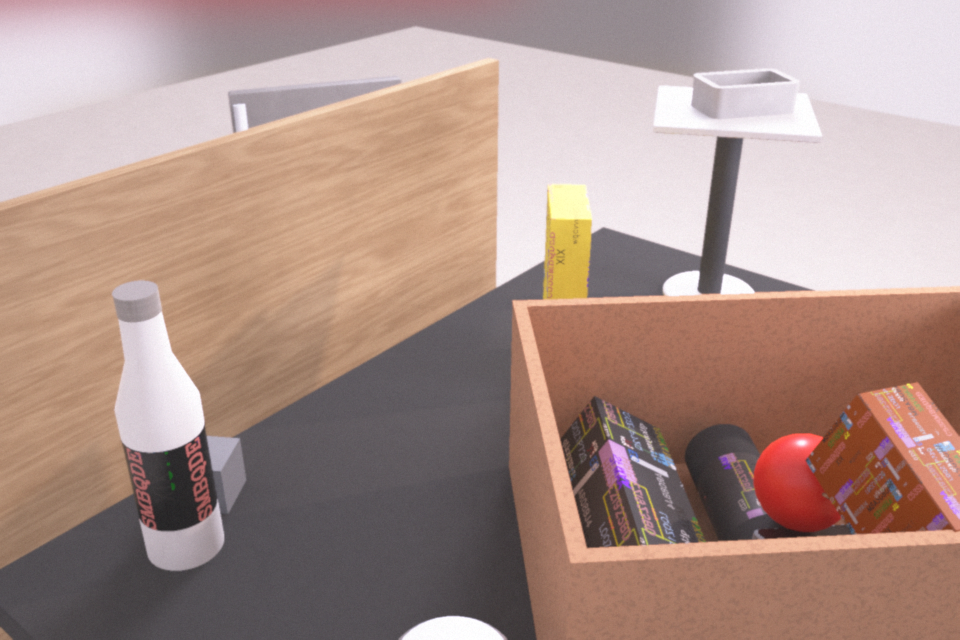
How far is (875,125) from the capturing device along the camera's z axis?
477.3cm

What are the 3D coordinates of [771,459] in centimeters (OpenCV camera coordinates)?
(20.4, 9.8, 65.2)

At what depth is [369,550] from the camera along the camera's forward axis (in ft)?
2.45

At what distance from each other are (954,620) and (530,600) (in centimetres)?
28.9

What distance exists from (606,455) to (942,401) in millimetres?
337

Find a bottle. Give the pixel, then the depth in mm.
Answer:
(164,438), 668 mm

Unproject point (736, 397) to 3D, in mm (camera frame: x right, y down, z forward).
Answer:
(223, 67, 809)

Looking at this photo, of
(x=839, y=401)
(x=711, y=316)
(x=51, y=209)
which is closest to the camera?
(x=711, y=316)

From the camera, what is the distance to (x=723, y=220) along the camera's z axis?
1.07 metres

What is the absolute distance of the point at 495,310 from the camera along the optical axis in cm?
110.0

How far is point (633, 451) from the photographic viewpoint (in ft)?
2.39

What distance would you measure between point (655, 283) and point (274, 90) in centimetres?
136.8

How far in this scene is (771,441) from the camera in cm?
83.6

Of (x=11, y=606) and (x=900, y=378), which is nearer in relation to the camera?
(x=11, y=606)

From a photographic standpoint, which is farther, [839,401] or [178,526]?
[839,401]

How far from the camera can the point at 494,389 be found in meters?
0.95

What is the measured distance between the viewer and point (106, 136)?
4597 mm

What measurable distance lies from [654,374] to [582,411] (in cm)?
7.1
